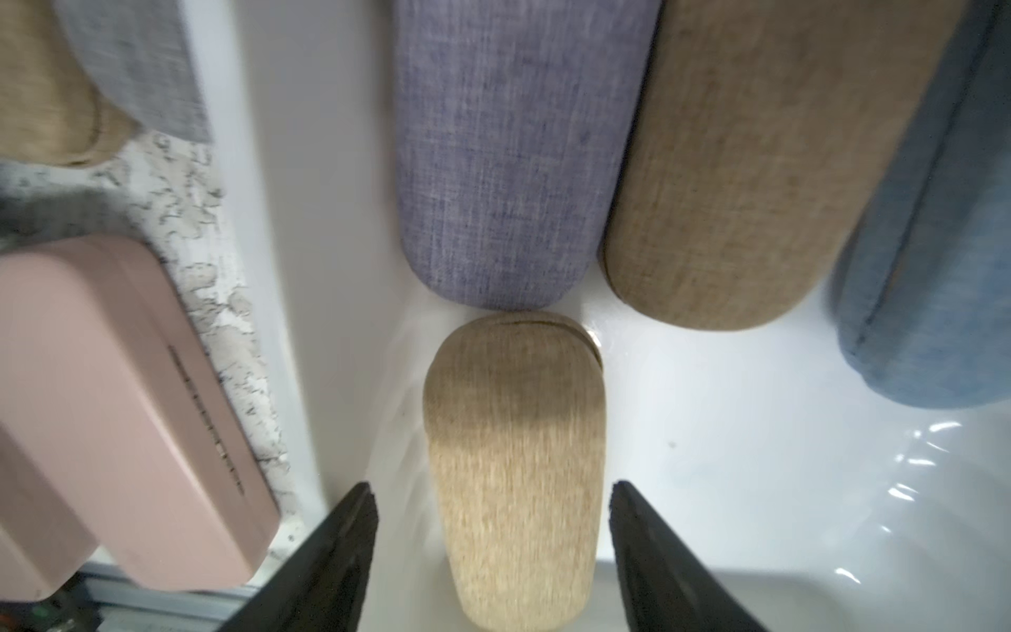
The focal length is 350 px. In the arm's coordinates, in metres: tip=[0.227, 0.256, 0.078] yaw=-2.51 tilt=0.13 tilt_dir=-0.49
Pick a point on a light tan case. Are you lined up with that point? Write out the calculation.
Light tan case: at (514, 465)
Where the gripper would land: (501, 446)
Offset right in the picture ≈ 0.004 m
Offset up in the picture ≈ -0.007 m
Picture right, in the arm's axes = (cos(yaw), sin(yaw)) = (cos(-2.51), sin(-2.51)) = (-0.807, -0.590)
Picture up, in the arm's axes = (-sin(yaw), cos(yaw)) = (0.590, -0.807)
Move = offset right × picture right + offset up × picture up = 0.004 × (-0.807, -0.590) + (-0.007) × (0.590, -0.807) = (-0.007, 0.003) m
Target = tip + move = (0.227, 0.256) + (-0.007, 0.003) = (0.220, 0.259) m
Length of the move = √((-0.007)² + 0.003²) = 0.008 m
Lined up (within 0.02 m)? 0.008 < 0.02, so yes
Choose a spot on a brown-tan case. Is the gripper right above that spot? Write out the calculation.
Brown-tan case: at (766, 164)
Where the gripper would land: (501, 446)
Offset right in the picture ≈ 0.062 m
Offset up in the picture ≈ 0.082 m
Picture right, in the arm's axes = (cos(yaw), sin(yaw)) = (cos(-2.51), sin(-2.51)) = (-0.807, -0.590)
Picture up, in the arm's axes = (-sin(yaw), cos(yaw)) = (0.590, -0.807)
Move = offset right × picture right + offset up × picture up = 0.062 × (-0.807, -0.590) + 0.082 × (0.590, -0.807) = (-0.002, -0.103) m
Target = tip + move = (0.227, 0.256) + (-0.002, -0.103) = (0.225, 0.153) m
Length of the move = √((-0.002)² + (-0.103)²) = 0.103 m
Lined up (within 0.02 m)? 0.103 ≥ 0.02, so no
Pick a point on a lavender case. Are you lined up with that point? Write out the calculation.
Lavender case: at (509, 153)
Where the gripper would land: (501, 446)
Offset right in the picture ≈ 0.001 m
Offset up in the picture ≈ 0.084 m
Picture right, in the arm's axes = (cos(yaw), sin(yaw)) = (cos(-2.51), sin(-2.51)) = (-0.807, -0.590)
Picture up, in the arm's axes = (-sin(yaw), cos(yaw)) = (0.590, -0.807)
Move = offset right × picture right + offset up × picture up = 0.001 × (-0.807, -0.590) + 0.084 × (0.590, -0.807) = (0.049, -0.068) m
Target = tip + move = (0.227, 0.256) + (0.049, -0.068) = (0.276, 0.188) m
Length of the move = √(0.049² + (-0.068)²) = 0.084 m
Lined up (within 0.02 m)? 0.084 ≥ 0.02, so no
